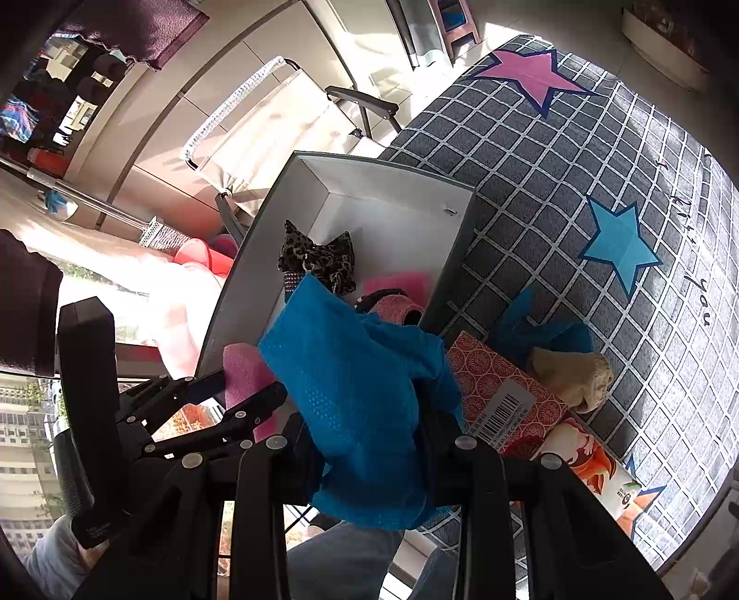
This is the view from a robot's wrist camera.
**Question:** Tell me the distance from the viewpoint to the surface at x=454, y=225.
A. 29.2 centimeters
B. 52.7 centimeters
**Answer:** A

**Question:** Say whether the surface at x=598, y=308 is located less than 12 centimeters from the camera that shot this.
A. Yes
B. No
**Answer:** B

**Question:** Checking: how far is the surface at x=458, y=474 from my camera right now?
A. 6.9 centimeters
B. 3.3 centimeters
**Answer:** A

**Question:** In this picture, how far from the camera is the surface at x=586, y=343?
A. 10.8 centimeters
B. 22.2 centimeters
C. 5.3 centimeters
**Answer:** B

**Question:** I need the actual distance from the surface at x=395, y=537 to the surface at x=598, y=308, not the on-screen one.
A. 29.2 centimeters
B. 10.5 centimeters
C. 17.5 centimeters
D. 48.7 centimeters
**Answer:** D

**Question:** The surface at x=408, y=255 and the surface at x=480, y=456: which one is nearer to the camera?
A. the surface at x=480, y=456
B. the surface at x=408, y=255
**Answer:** A

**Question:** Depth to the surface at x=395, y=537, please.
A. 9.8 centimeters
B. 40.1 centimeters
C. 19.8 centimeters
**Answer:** B

